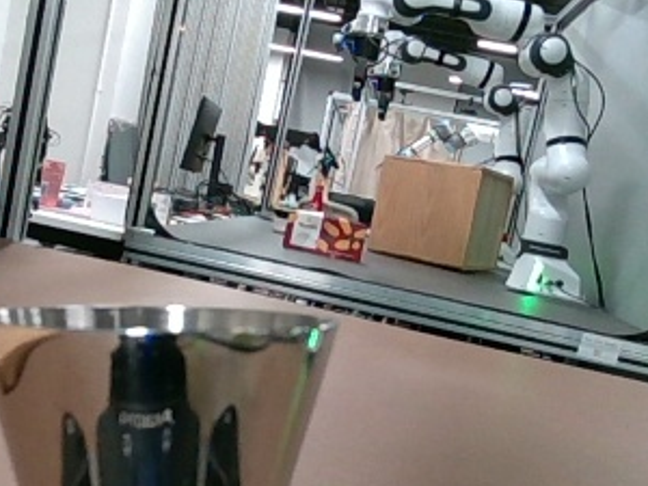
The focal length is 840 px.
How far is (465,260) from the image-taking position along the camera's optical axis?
2.685 m

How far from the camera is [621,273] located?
7.487 feet

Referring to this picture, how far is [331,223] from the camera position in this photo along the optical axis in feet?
7.654

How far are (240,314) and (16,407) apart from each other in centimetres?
3.0

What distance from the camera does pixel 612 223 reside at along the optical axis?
2.447 m

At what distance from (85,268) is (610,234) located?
5.723 feet

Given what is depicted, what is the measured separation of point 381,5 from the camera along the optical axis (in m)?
2.319

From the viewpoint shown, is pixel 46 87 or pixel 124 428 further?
pixel 46 87

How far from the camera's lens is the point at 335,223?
2.335 m

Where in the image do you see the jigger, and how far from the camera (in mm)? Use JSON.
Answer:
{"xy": [150, 484], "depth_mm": 95}

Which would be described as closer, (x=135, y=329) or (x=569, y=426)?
(x=135, y=329)

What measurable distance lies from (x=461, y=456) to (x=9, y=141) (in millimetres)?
856

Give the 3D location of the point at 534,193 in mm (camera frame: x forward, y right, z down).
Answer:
(2453, 583, -135)

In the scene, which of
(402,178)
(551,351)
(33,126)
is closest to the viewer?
(33,126)

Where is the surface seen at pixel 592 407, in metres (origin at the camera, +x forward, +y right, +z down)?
(0.909, 0.280, 0.174)

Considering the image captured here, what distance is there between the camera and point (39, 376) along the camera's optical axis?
0.316ft

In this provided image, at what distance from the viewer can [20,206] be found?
3.896 feet
